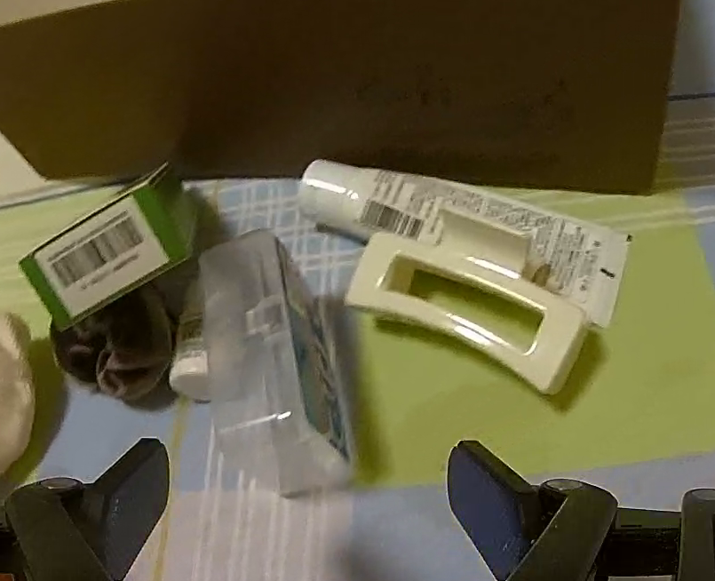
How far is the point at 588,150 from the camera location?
0.842ft

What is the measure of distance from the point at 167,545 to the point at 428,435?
0.362ft

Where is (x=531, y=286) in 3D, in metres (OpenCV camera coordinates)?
(0.061, -0.001, 0.228)

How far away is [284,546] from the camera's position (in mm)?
231

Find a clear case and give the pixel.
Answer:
[282,364]

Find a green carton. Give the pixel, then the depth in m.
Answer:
(109, 249), 0.218 m

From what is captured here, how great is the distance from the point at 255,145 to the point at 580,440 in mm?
193

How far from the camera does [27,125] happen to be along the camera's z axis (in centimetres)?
32.1

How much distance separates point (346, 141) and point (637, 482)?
0.601 ft

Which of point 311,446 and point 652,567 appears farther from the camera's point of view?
point 311,446

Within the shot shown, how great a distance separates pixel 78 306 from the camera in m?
0.220

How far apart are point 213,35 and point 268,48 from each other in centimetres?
2.2

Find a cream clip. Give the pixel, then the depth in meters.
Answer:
[469,315], 0.238 meters

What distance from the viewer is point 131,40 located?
250 millimetres

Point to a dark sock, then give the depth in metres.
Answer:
(118, 355), 0.254 metres

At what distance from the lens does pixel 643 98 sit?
0.224 meters

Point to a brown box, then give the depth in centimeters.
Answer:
(309, 89), 26.2 centimeters

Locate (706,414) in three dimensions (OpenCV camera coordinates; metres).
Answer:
(0.129, 0.045, 0.218)

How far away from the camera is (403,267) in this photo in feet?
0.823

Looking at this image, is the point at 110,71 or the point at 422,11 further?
the point at 110,71

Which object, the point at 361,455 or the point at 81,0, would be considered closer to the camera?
the point at 361,455

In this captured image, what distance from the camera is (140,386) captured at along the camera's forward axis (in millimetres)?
261

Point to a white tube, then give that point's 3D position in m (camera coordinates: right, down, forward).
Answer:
(451, 213), at (0.034, -0.028, 0.238)
